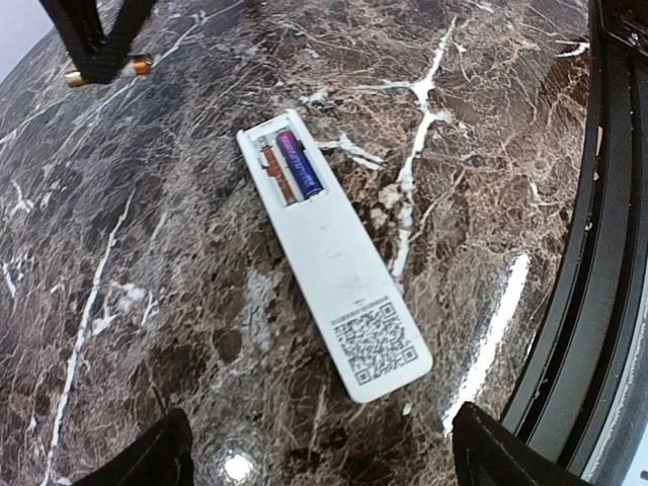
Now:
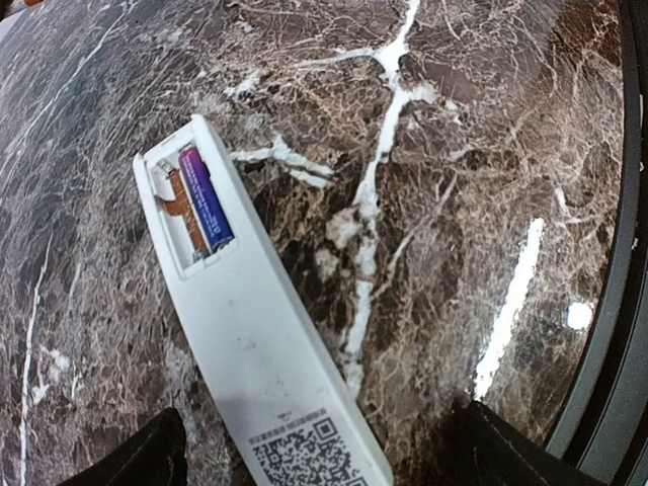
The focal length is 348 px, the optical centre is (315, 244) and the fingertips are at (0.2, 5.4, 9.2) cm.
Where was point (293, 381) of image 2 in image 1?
[366, 278]
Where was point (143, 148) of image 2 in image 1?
[230, 131]
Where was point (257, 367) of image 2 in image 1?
[341, 268]
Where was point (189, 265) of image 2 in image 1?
[286, 206]
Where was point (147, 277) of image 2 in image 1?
[235, 223]
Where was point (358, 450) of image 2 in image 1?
[410, 326]
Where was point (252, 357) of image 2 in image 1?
[337, 263]
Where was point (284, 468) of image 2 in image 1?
[356, 341]
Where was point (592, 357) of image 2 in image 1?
[560, 293]
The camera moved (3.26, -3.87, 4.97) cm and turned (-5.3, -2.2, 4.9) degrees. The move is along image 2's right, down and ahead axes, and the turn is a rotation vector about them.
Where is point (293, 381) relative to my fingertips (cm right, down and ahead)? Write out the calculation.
Match in image 1: (366, 278)
Lens distortion: small
Without the rotation = (366, 278) rotated by (5.3, 2.2, -4.9) degrees = (381, 241)
Parallax in y = 241 - 381 = -140 px
Pixels from centre = 241 - 244 = -3 px
Depth = (focal length × move down - pixels from centre × move ahead) / parallax = (348 × (-3.87) - (-3) × 4.97) / (-140) = (-1346.76 - (-14.91)) / (-140) = -1331.85 / (-140) = 9.5 cm
Right of the camera ≈ -0.6 cm
Down from the camera ≈ 4.0 cm
Offset = (right, down, depth) - fingertips = (-0.6, 4.0, 9.5) - (0.2, 5.4, 9.2) = (-0.8, -1.4, 0.3) cm
Between the fingers? maybe
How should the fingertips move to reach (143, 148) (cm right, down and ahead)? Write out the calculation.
Match in image 1: (230, 131)
Lens distortion: too large to triangulate
Depth by eye ≈ 15.3 cm
Right of the camera ≈ -8.5 cm
Down from the camera ≈ -4.7 cm
Offset = (right, down, depth) - fingertips = (-8.5, -4.7, 15.3) - (0.2, 5.4, 9.2) = (-8.7, -10.1, 6.1) cm
Between the fingers? no
